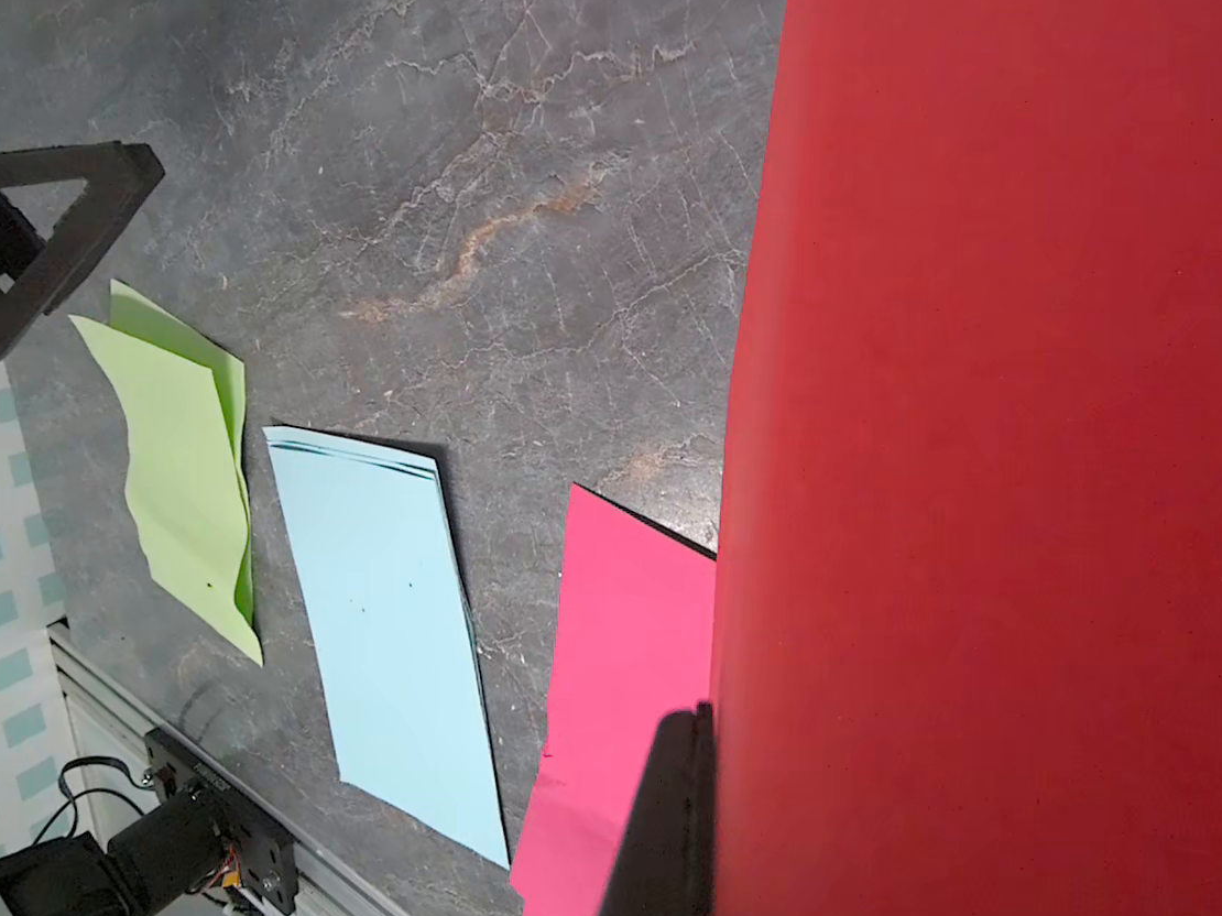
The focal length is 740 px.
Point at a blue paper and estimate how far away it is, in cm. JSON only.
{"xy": [360, 495], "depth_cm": 27.6}
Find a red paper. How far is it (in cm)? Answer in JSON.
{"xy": [640, 582], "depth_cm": 24.0}
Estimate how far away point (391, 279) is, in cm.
24.6
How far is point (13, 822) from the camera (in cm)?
57.3
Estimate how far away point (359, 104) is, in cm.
23.3
